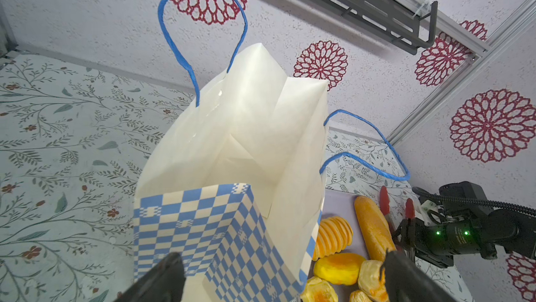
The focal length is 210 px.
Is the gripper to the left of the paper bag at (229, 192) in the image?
no
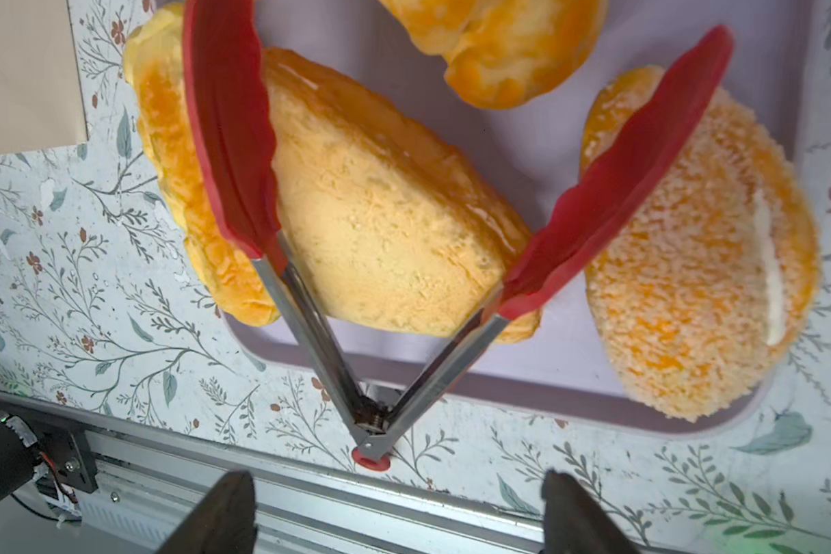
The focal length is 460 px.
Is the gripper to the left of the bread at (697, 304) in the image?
yes
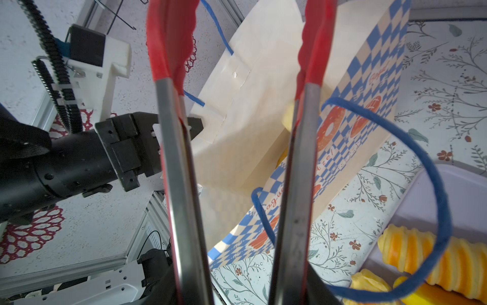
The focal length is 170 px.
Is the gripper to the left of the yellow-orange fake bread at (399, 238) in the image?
yes
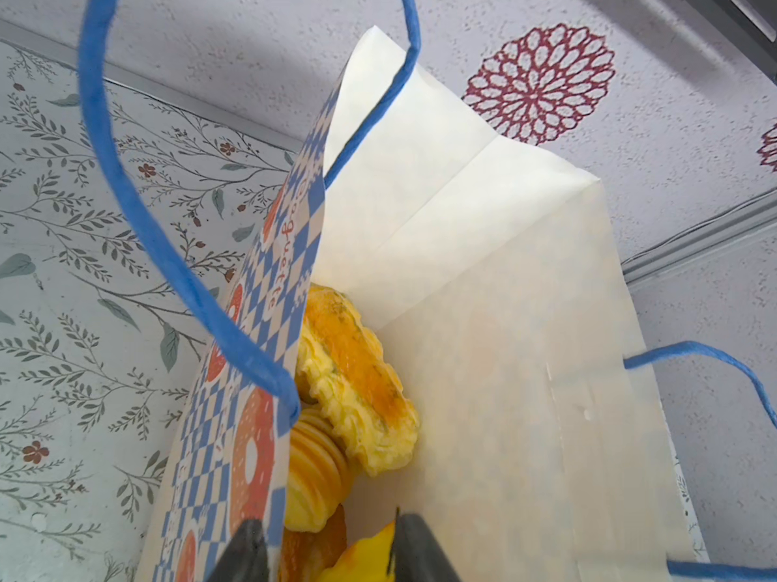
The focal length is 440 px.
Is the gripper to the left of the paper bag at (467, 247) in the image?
yes
